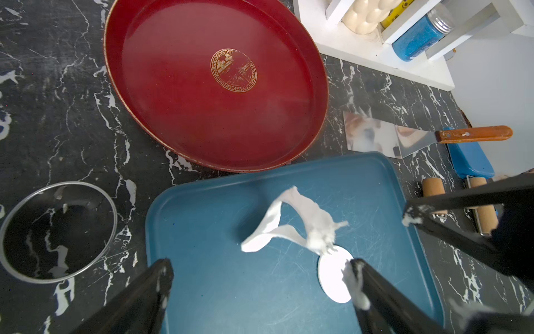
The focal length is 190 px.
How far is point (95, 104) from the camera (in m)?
0.21
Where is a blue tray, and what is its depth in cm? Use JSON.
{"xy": [236, 291], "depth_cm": 20.5}
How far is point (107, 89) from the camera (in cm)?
21.7
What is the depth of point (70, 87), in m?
0.20
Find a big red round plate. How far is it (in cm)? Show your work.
Location: (215, 68)
Edges: (113, 86), (327, 86)
Span in pixels = 327 − 113 = 214 px
Actual span ≈ 29.2 cm
Distance from the camera = focal length × actual span / span in pixels = 190 × 29.2 / 214 = 25.9 cm
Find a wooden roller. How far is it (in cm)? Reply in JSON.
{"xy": [432, 184], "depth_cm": 34.0}
